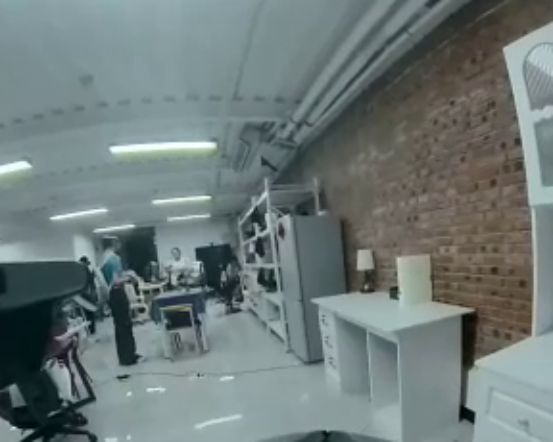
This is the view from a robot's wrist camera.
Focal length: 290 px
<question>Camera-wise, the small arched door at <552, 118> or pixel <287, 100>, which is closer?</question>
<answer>The small arched door at <552, 118></answer>
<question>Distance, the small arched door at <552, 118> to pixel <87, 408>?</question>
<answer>Around 3.66 m</answer>
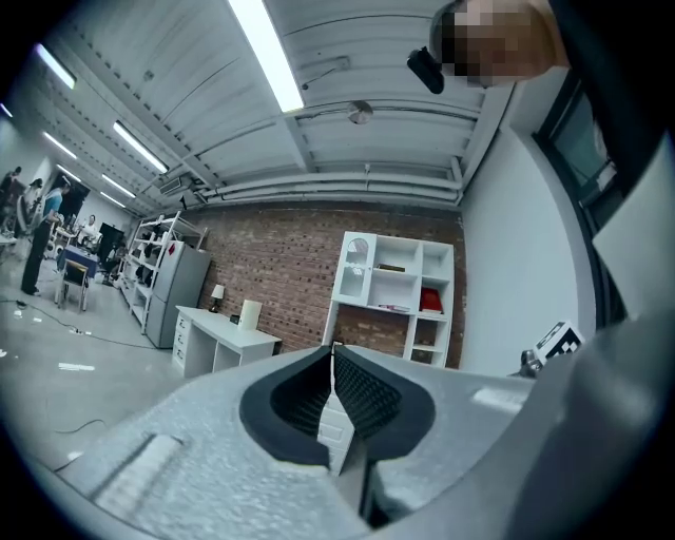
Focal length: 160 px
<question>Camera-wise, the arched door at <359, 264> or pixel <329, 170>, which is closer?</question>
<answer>The arched door at <359, 264></answer>
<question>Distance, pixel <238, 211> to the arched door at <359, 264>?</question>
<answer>Around 2.33 m</answer>
